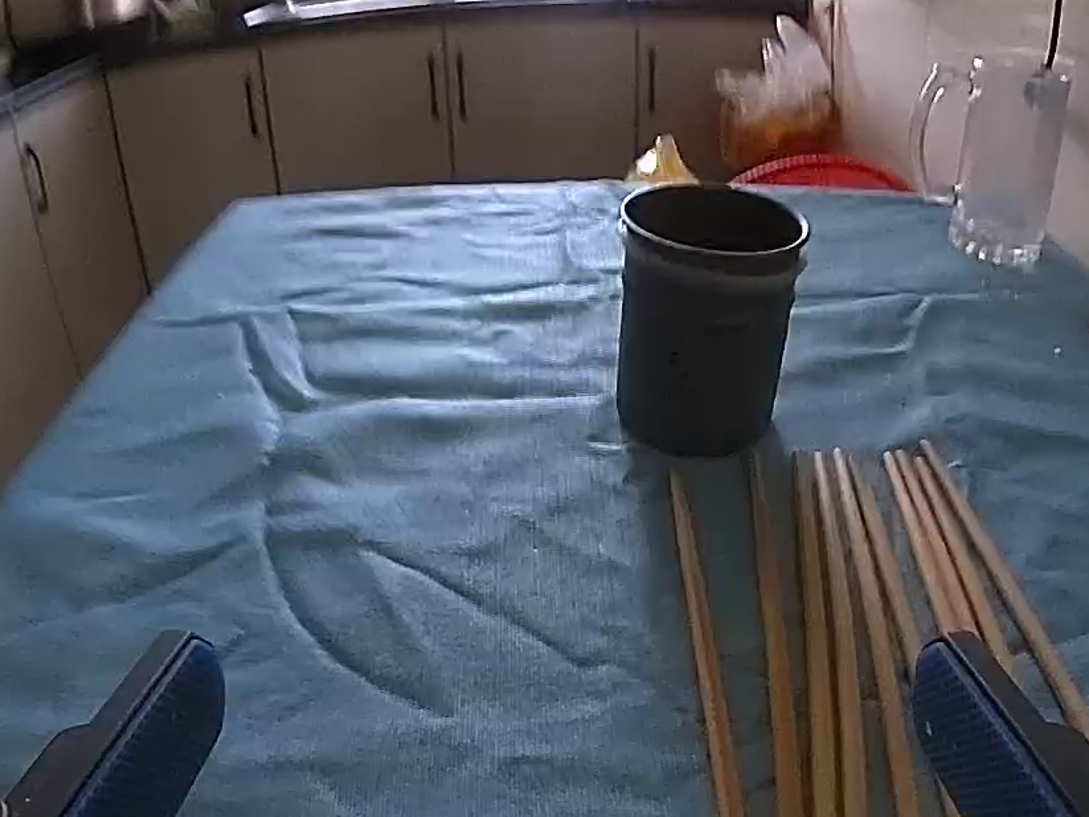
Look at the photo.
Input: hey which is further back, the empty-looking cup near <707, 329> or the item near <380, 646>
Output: the empty-looking cup
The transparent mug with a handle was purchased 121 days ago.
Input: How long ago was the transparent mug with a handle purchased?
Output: 121 days ago
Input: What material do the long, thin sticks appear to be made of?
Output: Wood or bamboo
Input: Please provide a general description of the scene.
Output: A table covered with a wrinkled blue cloth stands in what appears to be a kitchen, with pale cabinets along the background. On the cloth are a dark open container, a transparent mug with a handle and a group of long, thin sticks resembling chopsticks. The two jaws of a gripper are visible at the lower corners.
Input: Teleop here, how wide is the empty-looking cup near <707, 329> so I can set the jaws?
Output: approx. 7.1 cm
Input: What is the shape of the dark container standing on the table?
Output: Cylindrical, with an open top
